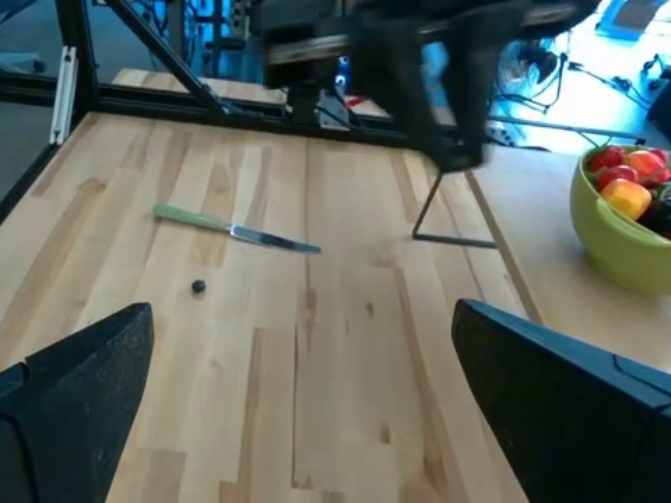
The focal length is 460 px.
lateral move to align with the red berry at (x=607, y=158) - 260 mm right
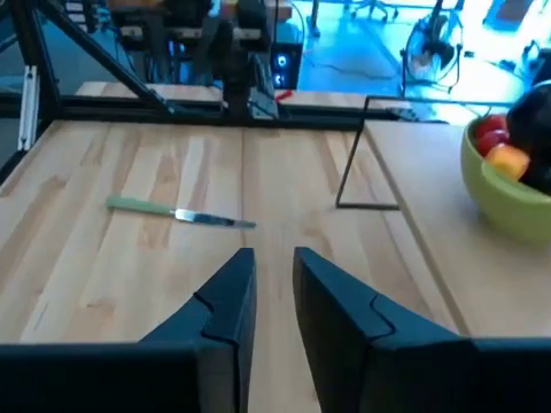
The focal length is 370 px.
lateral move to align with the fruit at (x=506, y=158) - 185 mm right
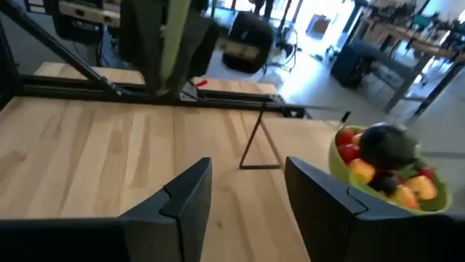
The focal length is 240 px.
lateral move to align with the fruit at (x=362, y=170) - 144 mm right
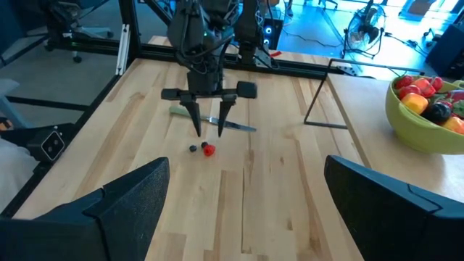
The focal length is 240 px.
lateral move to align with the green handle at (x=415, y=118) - 224 mm right
